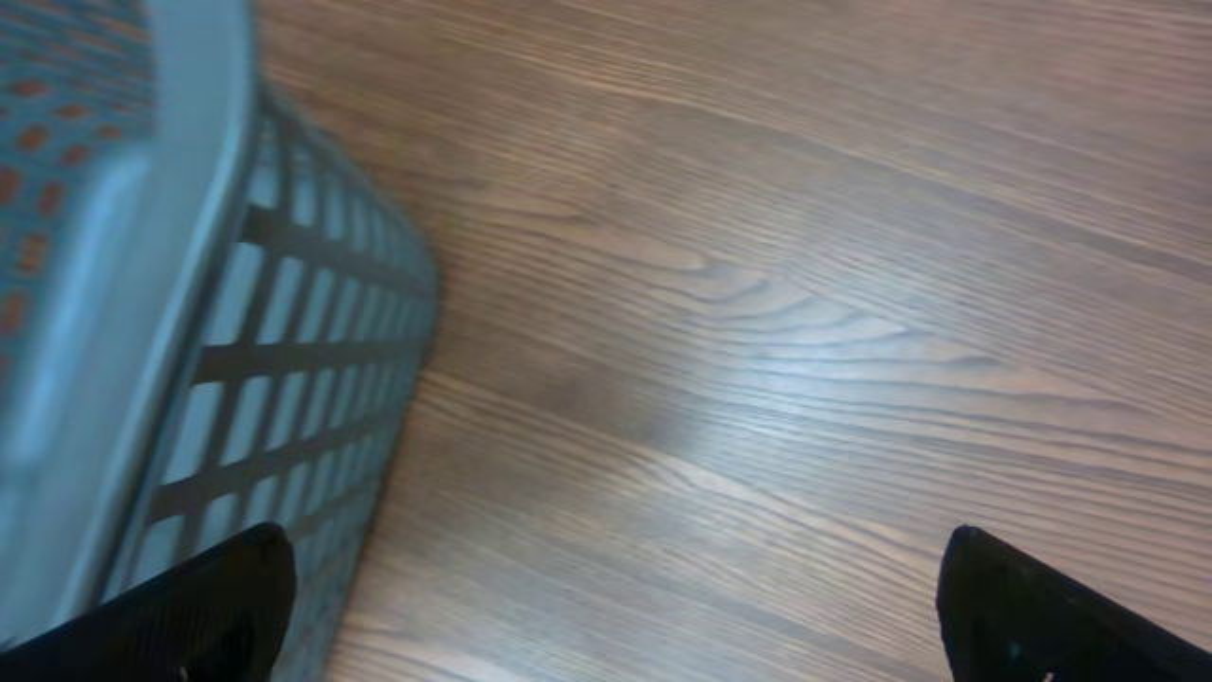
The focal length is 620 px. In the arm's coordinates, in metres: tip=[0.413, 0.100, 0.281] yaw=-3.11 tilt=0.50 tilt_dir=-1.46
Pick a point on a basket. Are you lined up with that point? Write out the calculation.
Basket: pixel (220, 275)
Spot straight below the gripper: (625, 416)
Offset right in the image: about -0.090 m
Offset up in the image: about 0.050 m
Image right, in the arm's axes = (cos(yaw), sin(yaw)) = (cos(-3.11), sin(-3.11)) = (-1.000, -0.032)
Image up, in the arm's axes = (-sin(yaw), cos(yaw)) = (0.032, -1.000)
Move = offset right * image right + offset up * image up = -0.090 * (-1.000, -0.032) + 0.050 * (0.032, -1.000) = (0.092, -0.047) m
Goal = tip + move = (0.413, 0.100) + (0.092, -0.047) = (0.505, 0.053) m
Distance to move = sqrt(0.092^2 + (-0.047)^2) = 0.103 m
Lined up (within 0.02 m)? 0.103 >= 0.02, so no
